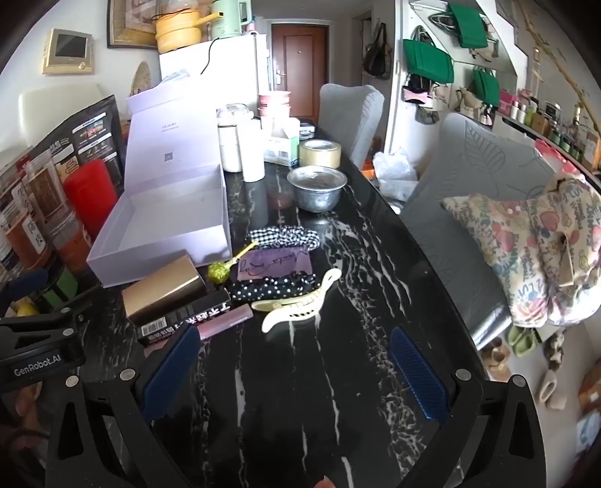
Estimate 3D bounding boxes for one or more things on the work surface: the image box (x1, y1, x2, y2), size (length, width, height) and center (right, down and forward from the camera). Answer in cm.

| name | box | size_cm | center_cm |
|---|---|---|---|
| black polka dot scrunchie | [226, 272, 320, 302] | [9.7, 2.1, 3.0] | [-3.0, 5.4, 24.9] |
| black white checkered scrunchie | [248, 226, 320, 251] | [8.8, 1.9, 3.8] | [-2.0, -0.2, 30.6] |

